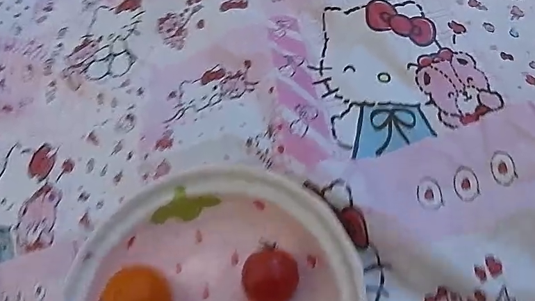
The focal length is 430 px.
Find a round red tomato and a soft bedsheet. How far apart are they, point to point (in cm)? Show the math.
Round red tomato: pixel (271, 275), depth: about 22.7 cm
Soft bedsheet: pixel (499, 30), depth: about 22.1 cm
Gap across the image: about 22.0 cm
Depth gap = 22.7 - 22.1 = 0.6 cm
Total distance = sqrt(gap across the image^2 + depth gap^2) = sqrt(22.0^2 + 0.6^2) = 22.0 cm
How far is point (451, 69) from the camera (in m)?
0.227
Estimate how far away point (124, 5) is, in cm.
44.3
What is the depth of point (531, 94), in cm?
19.2
